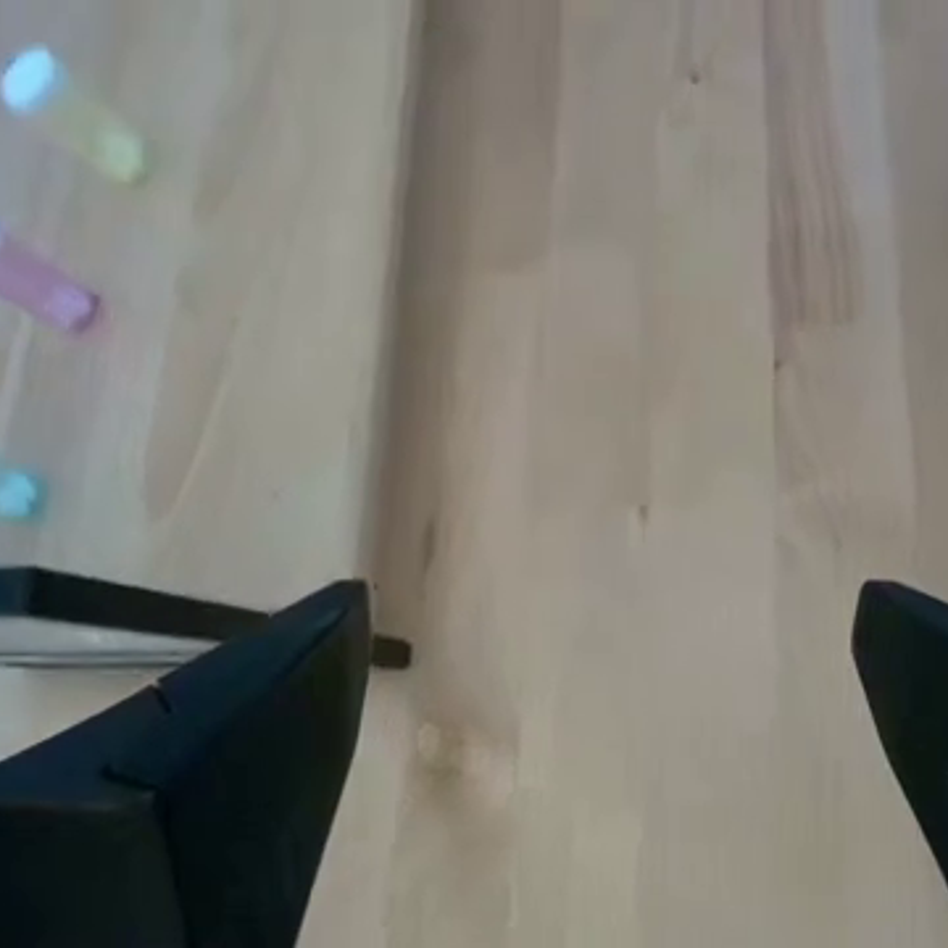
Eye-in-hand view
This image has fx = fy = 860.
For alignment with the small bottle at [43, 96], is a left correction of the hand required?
Yes
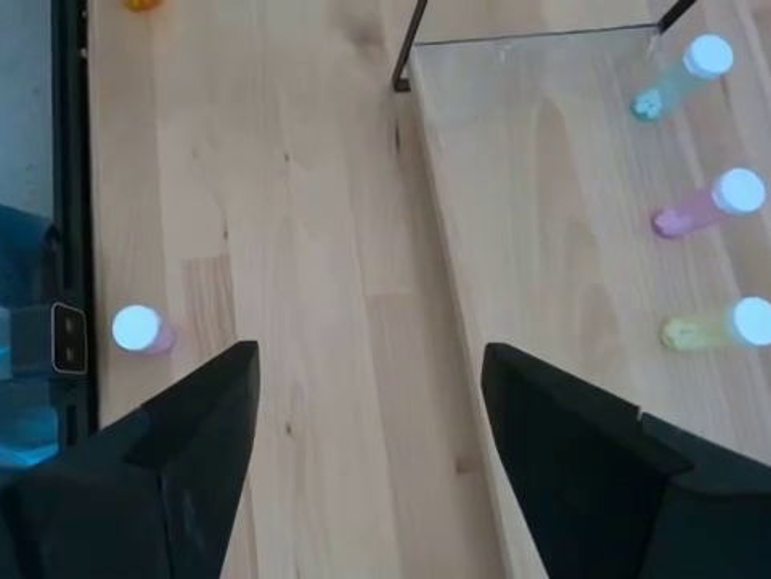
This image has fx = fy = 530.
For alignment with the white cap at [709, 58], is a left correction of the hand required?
No
